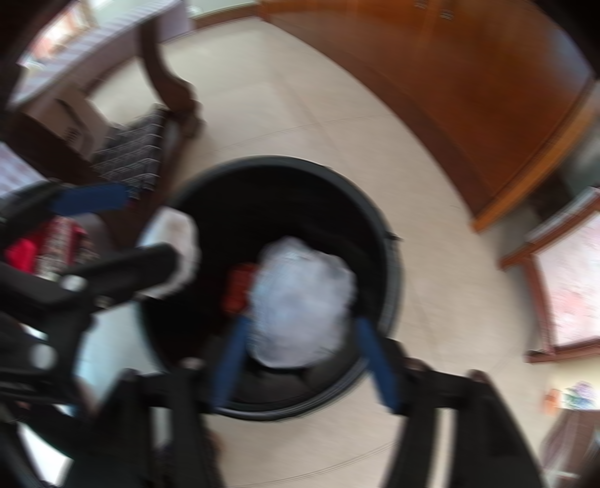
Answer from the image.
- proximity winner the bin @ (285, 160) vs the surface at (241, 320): surface at (241, 320)
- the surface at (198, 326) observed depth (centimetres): 26.8
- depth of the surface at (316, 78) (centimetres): 69.3
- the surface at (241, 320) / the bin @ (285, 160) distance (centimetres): 17.4
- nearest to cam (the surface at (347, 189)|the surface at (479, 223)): surface at (347, 189)
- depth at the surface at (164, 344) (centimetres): 17.7
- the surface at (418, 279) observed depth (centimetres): 42.7
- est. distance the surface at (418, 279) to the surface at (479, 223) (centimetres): 23.5
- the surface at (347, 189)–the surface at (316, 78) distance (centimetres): 80.2
